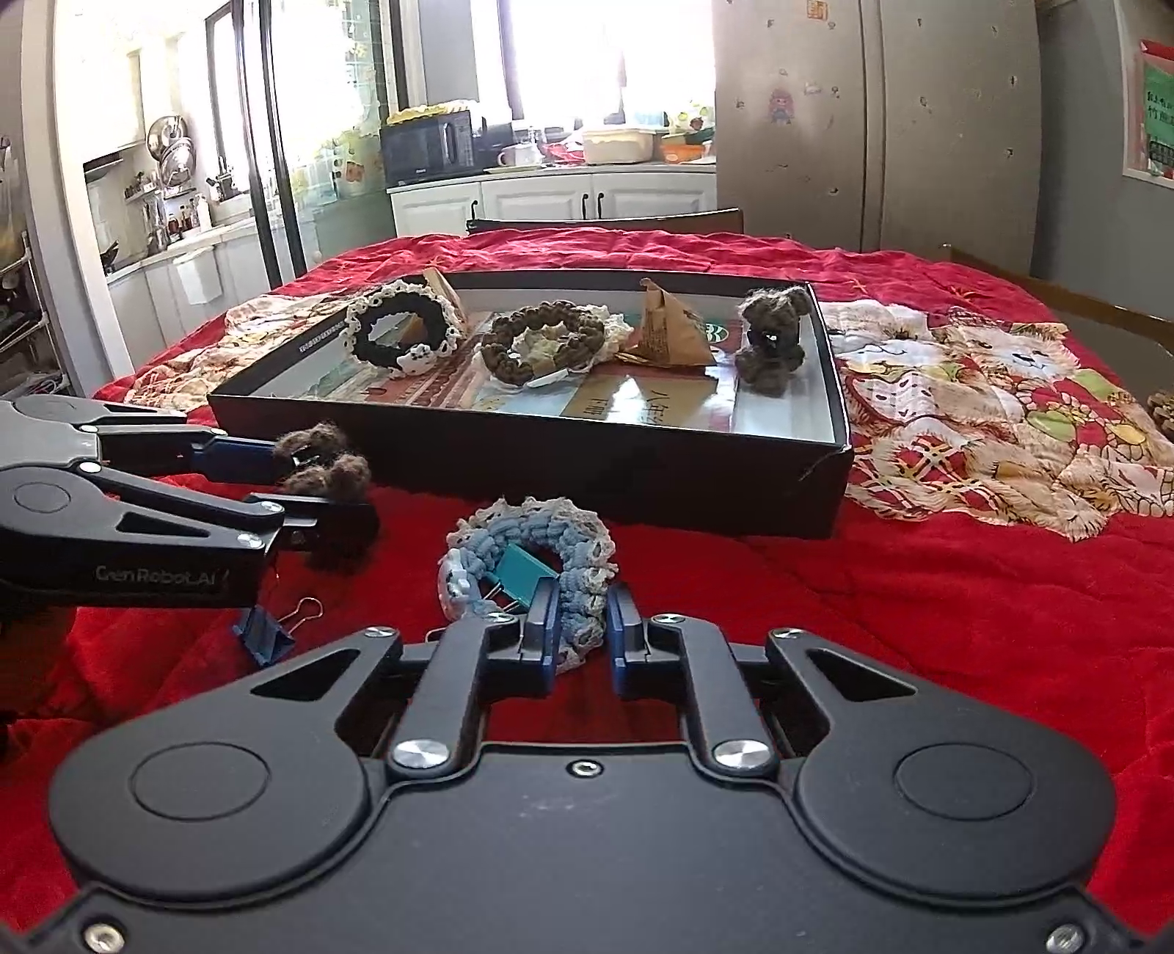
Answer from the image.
**What's the brown scrunchie at x=585, y=332's width in centimetres?**
approx. 6.9 cm

**Which is further off, the patterned cloth at x=976, y=415 or the red quilt at x=1017, y=604?**
the patterned cloth

**For this image, determine the depth of the box at x=731, y=459. Use centimetres.**
approx. 18.1 cm

**camera to the black scrunchie at x=405, y=303 distance pls
Use centimetres.**
approx. 32.6 cm

